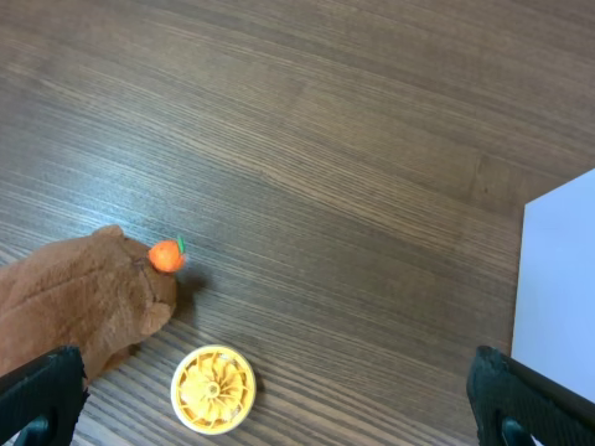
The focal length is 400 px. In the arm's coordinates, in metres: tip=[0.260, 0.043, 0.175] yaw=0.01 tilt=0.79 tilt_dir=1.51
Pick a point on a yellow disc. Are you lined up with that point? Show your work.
Yellow disc: at (212, 388)
Spot straight below the gripper: (253, 363)
Error right in the picture: about -0.025 m
Error up in the picture: about -0.015 m
Picture right, in the arm's axes = (cos(yaw), sin(yaw)) = (cos(0.01), sin(0.01)) = (1.000, 0.010)
Picture up, in the arm's axes = (-sin(yaw), cos(yaw)) = (-0.010, 1.000)
Move = error right * picture right + error up * picture up = -0.025 * (1.000, 0.010) + (-0.015) * (-0.010, 1.000) = (-0.025, -0.015) m
Goal = tip + move = (0.260, 0.043) + (-0.025, -0.015) = (0.235, 0.028) m
Distance to move = sqrt((-0.025)^2 + (-0.015)^2) = 0.029 m
Lined up (within 0.02 m)? 0.029 >= 0.02, so no
